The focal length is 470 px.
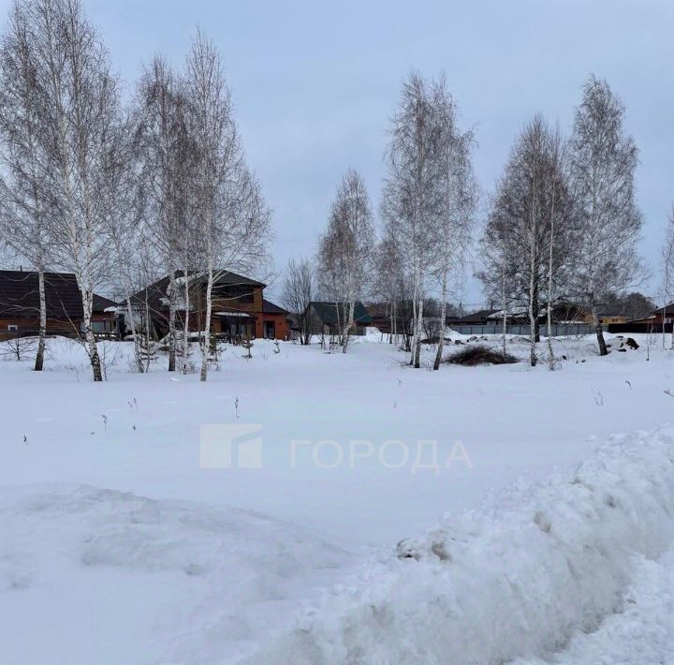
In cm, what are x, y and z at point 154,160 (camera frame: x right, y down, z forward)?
(-588, -554, 1510)

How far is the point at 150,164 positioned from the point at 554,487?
1517 centimetres

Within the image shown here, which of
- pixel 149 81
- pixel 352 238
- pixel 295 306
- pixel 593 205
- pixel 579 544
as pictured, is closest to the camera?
pixel 579 544

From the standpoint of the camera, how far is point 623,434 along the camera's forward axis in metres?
5.38

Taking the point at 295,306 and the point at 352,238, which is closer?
the point at 352,238

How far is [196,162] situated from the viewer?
13.2m

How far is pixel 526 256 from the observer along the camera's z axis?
18.7 m

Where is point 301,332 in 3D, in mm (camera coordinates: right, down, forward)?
(-2726, 36, 36344)

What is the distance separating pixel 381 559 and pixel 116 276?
48.3ft

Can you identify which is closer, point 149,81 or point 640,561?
point 640,561

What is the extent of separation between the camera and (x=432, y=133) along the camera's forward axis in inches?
663

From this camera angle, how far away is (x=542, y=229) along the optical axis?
56.0 feet

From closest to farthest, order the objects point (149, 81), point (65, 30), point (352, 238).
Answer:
point (65, 30)
point (149, 81)
point (352, 238)

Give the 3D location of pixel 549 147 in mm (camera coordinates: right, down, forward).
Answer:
(7729, -6710, 16984)

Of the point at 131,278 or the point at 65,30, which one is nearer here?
the point at 65,30

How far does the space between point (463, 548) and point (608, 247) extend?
68.9ft

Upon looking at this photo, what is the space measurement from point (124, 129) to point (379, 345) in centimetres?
1992

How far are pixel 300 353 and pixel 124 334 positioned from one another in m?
15.7

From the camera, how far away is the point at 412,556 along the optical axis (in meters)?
2.67

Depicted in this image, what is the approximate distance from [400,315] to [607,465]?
97.9ft

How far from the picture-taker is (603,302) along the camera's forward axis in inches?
808

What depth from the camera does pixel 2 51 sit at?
1234cm

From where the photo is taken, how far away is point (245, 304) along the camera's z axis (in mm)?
34812
